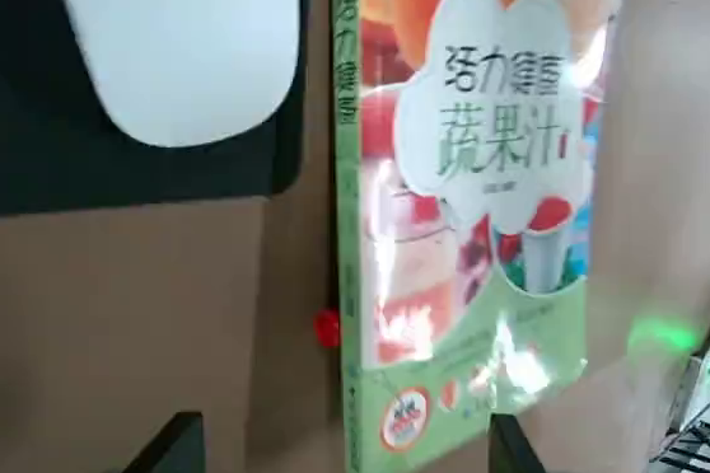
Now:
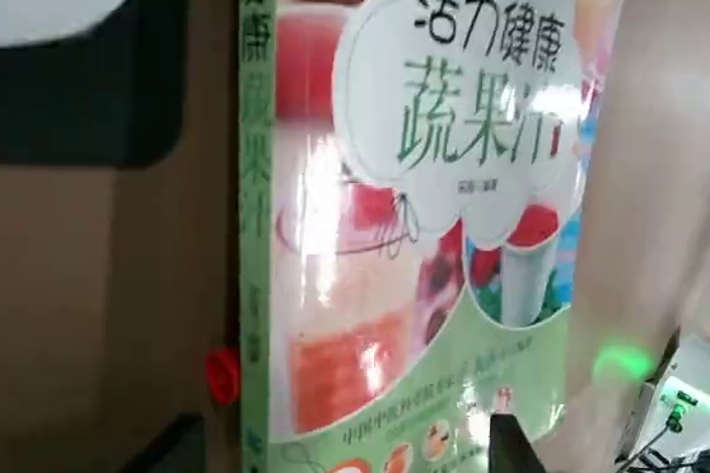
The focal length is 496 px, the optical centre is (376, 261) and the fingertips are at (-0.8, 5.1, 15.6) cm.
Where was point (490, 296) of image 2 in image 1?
[515, 270]
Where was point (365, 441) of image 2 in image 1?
[425, 374]
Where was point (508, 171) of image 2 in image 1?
[523, 173]
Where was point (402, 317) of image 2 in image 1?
[447, 286]
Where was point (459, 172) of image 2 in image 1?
[484, 178]
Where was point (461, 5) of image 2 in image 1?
[478, 63]
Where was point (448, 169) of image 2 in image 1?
[475, 178]
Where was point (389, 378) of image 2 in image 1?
[440, 329]
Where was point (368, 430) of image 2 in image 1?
[426, 366]
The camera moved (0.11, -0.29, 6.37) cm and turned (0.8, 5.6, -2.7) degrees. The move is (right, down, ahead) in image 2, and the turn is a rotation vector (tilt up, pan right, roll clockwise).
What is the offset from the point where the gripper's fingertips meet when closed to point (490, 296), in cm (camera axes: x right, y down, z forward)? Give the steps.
Match in image 1: (515, 270)
Lens distortion: small
Corrected for the turn = (515, 270) rotated by (-0.8, -5.6, 2.7) degrees = (463, 282)
Disparity in x = 463 − 490 = -27 px
Pixels from centre = 463 − 376 = 87 px
Depth = (focal length × move right − pixels from centre × move ahead) ÷ disparity = (496 × 0.11 − 87 × 6.37) ÷ (-27) = (54.56 − 554.19) ÷ (-27) = -499.63 ÷ (-27) = 18.5 cm
Right of the camera = (x − centre x) × depth ÷ focal length = (490 − 376) × 18.5 ÷ 496 = 4.3 cm
Down from the camera = (y − centre y) × depth ÷ focal length = (296 − 261) × 18.5 ÷ 496 = 1.3 cm
Offset = (right, down, depth) − fingertips = (4.3, 1.3, 18.5) − (-0.8, 5.1, 15.6) = (5.1, -3.8, 2.9) cm
Between the fingers? no
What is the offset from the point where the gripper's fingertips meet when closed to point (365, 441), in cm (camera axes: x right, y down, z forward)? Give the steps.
Match in image 1: (425, 374)
Lens distortion: small
Corrected for the turn = (425, 374) rotated by (-0.8, -5.6, 2.7) degrees = (371, 382)
Disparity in y = 382 − 441 = -59 px
Pixels from centre = 382 − 261 = 121 px
Depth = (focal length × move down − pixels from centre × move ahead) ÷ disparity = (496 × (-0.29) − 121 × 6.37) ÷ (-59) = (-143.84 − 770.77) ÷ (-59) = -914.61 ÷ (-59) = 15.5 cm
Right of the camera = (x − centre x) × depth ÷ focal length = (365 − 376) × 15.5 ÷ 496 = -0.3 cm
Down from the camera = (y − centre y) × depth ÷ focal length = (441 − 261) × 15.5 ÷ 496 = 5.6 cm
Offset = (right, down, depth) − fingertips = (-0.3, 5.6, 15.5) − (-0.8, 5.1, 15.6) = (0.5, 0.5, -0.1) cm
Between the fingers? yes
